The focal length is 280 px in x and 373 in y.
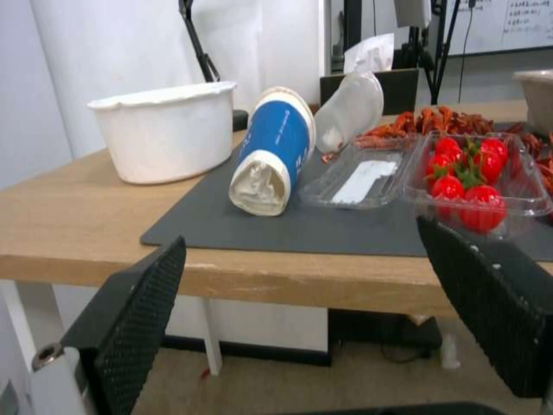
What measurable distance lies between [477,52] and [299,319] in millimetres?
2205

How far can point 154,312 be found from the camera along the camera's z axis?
91mm

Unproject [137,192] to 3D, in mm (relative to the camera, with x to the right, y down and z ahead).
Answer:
(-199, -18, 403)

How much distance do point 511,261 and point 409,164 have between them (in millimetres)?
235

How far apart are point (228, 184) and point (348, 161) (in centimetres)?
17.1

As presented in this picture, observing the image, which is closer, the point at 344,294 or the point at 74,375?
the point at 74,375

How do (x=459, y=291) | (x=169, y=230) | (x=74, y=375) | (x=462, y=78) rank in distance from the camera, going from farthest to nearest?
(x=462, y=78) → (x=169, y=230) → (x=459, y=291) → (x=74, y=375)

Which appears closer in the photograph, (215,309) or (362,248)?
(362,248)

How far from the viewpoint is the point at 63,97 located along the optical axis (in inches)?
38.94

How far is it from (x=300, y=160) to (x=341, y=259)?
0.395 feet

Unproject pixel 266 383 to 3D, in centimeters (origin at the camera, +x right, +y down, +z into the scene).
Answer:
(-3.8, 50.8, 108.7)

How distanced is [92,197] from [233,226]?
0.26 metres

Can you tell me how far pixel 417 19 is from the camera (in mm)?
1199

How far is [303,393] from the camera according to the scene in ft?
3.41

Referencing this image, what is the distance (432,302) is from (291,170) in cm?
15.7

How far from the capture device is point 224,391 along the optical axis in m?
1.09

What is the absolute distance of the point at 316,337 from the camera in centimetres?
111.1

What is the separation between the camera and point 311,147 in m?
0.36

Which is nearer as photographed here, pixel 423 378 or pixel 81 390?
pixel 81 390

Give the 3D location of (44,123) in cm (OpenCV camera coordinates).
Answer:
(-76.2, -21.1, 90.9)

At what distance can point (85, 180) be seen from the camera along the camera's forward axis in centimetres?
47.6

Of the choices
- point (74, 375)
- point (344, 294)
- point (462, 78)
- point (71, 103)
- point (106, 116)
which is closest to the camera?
point (74, 375)

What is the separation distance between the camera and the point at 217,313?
1.18 meters
